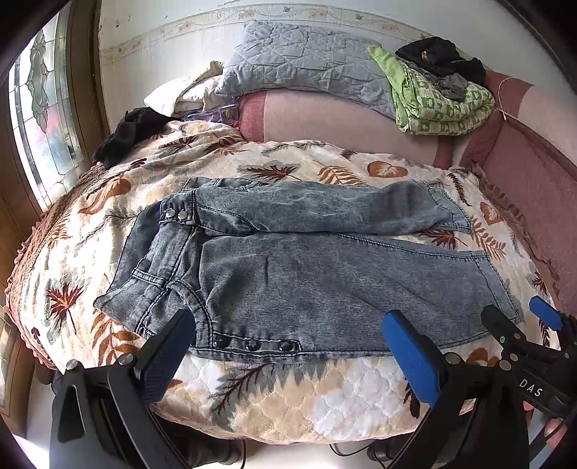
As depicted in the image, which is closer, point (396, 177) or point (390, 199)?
point (390, 199)

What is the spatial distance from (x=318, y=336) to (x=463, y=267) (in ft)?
0.95

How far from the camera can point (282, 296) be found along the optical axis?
24.6 cm

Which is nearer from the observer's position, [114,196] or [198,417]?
[198,417]

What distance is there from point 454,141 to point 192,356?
102.0 centimetres

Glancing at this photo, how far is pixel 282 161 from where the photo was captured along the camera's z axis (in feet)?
1.76

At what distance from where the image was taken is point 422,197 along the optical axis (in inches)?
16.68

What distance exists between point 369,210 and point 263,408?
30.8cm

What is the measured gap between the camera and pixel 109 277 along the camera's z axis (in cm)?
24.4

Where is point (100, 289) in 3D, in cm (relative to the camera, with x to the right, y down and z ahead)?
(-26.9, 6.0, 23.0)

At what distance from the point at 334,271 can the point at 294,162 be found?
36.0 centimetres

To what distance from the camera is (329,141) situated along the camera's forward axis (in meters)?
0.66

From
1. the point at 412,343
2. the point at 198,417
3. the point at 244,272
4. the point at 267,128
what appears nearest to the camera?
the point at 412,343

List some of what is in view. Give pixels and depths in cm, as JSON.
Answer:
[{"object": "bed", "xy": [274, 393], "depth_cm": 18.5}, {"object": "pants", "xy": [324, 274], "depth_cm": 27.2}]

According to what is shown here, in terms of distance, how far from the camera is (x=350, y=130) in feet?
2.07

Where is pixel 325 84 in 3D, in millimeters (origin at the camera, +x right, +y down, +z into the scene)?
(121, -513, 550)

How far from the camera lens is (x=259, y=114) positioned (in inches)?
24.85

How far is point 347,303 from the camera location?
0.24 meters
